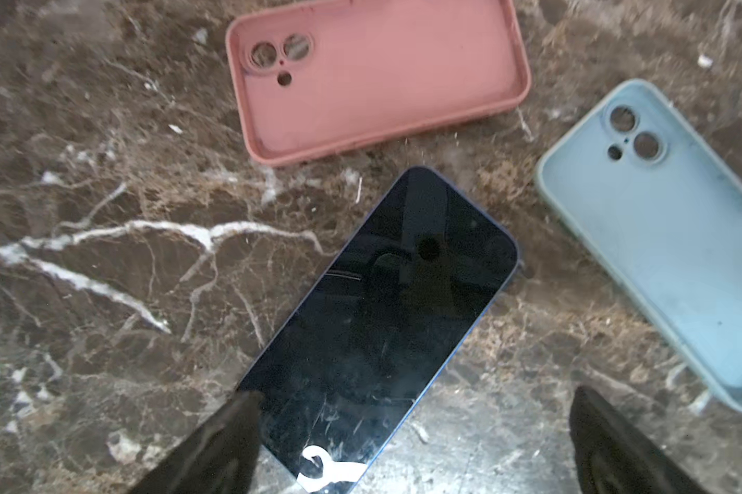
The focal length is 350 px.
### Would turning the camera left reduce the error in centring the light blue phone case at (716, 274)?
[A] yes [B] no
B

### With the camera turning rightward, would whatever is at the centre of the current view leave the shot earlier or later than the light blue phone case at (716, 274)?
[A] earlier [B] later
A

